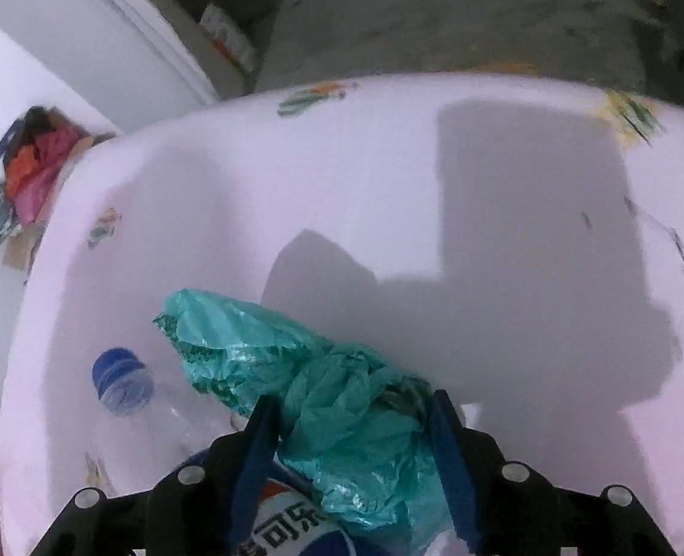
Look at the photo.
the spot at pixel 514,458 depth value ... 12 cm.
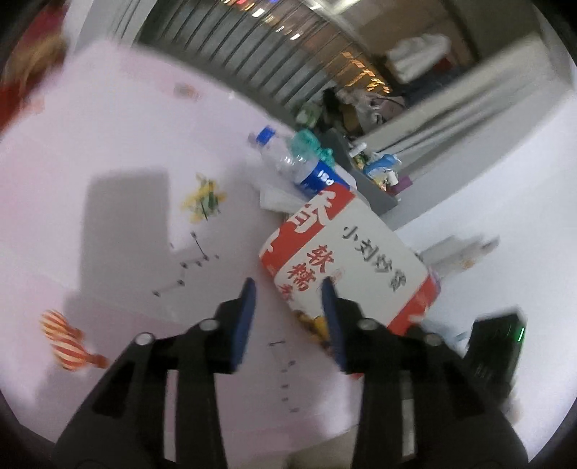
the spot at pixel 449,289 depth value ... 137 cm.
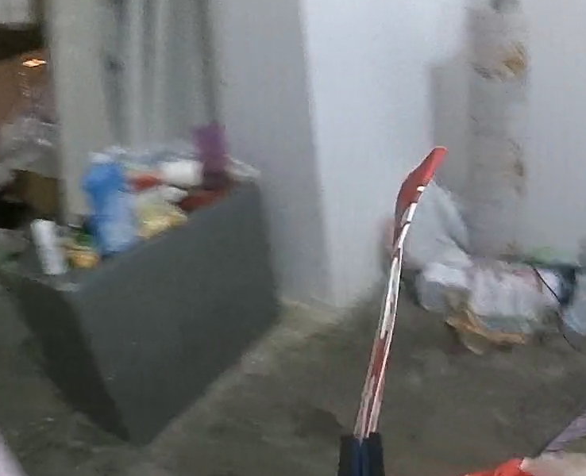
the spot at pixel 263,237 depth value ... 123 cm.
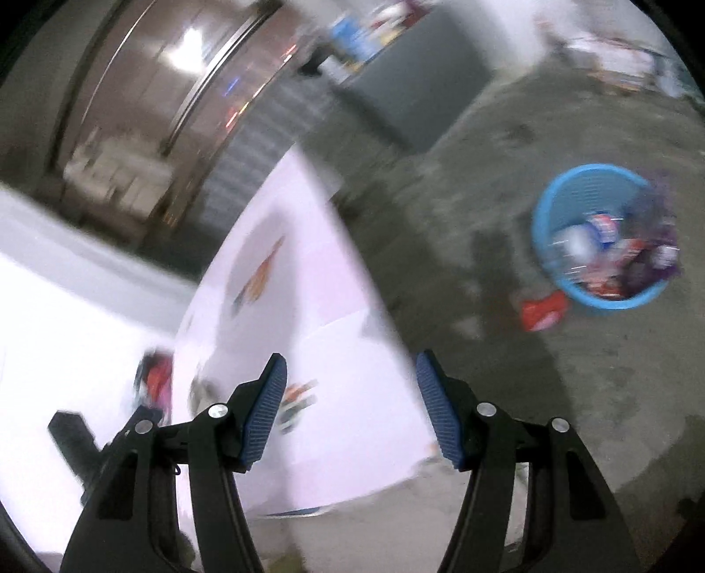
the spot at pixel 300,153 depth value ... 48 cm.
